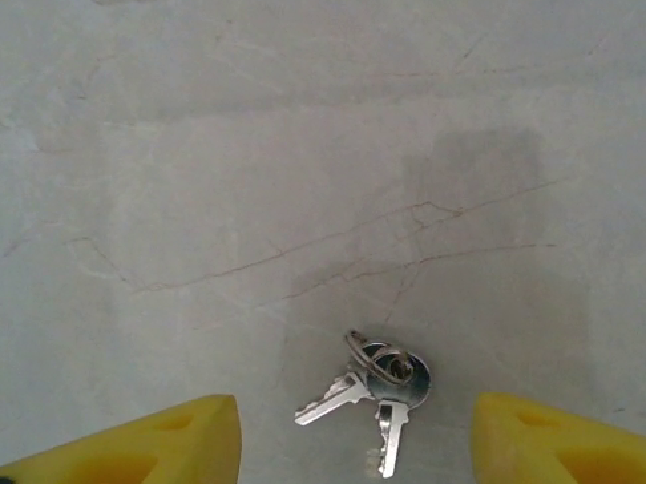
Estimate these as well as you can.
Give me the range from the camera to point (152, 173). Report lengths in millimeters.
124
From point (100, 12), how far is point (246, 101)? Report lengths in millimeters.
43
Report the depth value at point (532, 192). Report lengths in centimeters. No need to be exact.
10
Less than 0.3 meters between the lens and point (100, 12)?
Yes
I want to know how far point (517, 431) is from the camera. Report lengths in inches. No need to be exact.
3
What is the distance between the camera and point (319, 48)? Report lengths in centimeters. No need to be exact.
11
